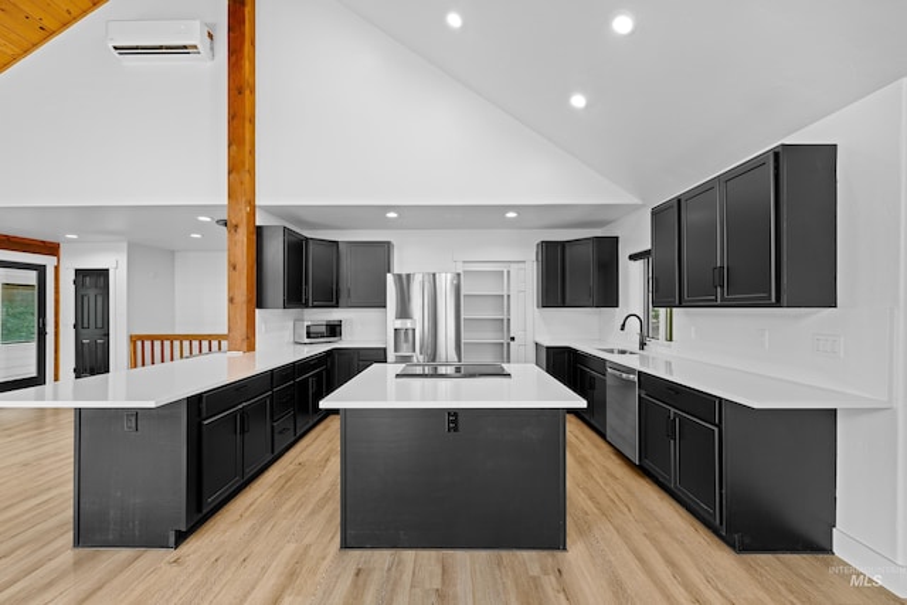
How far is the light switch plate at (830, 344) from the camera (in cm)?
262.1
